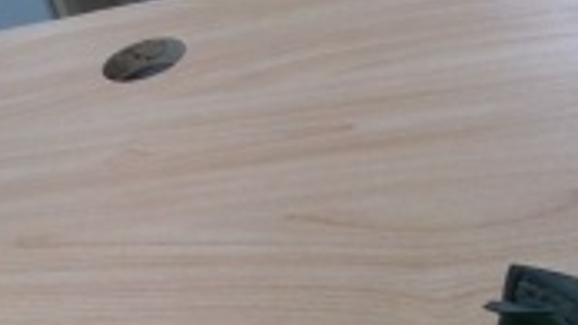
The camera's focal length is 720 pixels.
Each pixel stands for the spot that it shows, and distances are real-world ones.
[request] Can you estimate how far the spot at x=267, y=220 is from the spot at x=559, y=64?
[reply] I get 0.142 m.
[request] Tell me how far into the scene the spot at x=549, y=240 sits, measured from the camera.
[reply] Its depth is about 0.251 m.
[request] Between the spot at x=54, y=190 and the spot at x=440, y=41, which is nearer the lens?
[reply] The spot at x=54, y=190.
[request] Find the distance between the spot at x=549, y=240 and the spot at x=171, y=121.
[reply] Looks like 0.177 m.
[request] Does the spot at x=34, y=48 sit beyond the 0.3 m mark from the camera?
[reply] Yes.
